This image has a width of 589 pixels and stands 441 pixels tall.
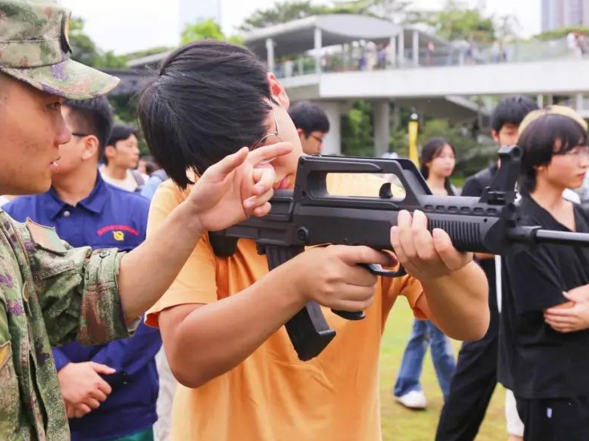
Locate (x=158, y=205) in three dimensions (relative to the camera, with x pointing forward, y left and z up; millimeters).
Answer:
(1813, 358, 41)

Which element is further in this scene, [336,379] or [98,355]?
[98,355]

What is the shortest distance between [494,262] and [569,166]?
1.46m

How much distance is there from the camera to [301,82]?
3130cm

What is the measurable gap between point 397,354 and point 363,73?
25.4 meters

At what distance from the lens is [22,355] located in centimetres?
134

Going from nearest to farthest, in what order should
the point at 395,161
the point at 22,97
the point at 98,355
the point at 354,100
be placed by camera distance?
the point at 22,97 < the point at 395,161 < the point at 98,355 < the point at 354,100

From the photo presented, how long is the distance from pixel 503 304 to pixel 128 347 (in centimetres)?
170

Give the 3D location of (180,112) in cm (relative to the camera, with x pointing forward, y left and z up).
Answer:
(172, 29, 27)

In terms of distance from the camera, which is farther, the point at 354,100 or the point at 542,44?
the point at 354,100

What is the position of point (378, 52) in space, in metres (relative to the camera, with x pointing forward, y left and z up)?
(31.18, -3.75, 7.57)

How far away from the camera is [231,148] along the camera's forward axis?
1.73 m

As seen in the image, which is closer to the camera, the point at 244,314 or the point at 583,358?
the point at 244,314

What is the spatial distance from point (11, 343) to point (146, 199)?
191 cm

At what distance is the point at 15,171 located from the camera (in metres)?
1.28

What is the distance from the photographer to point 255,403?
67.8 inches

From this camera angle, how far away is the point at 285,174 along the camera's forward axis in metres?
1.86

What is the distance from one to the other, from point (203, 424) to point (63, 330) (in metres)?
0.44

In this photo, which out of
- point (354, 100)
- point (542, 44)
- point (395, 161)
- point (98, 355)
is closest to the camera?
point (395, 161)

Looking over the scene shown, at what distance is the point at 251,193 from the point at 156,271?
0.94 feet

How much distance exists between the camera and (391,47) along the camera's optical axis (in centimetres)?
3248

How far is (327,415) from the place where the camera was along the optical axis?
68.4 inches

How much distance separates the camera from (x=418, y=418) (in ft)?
16.4
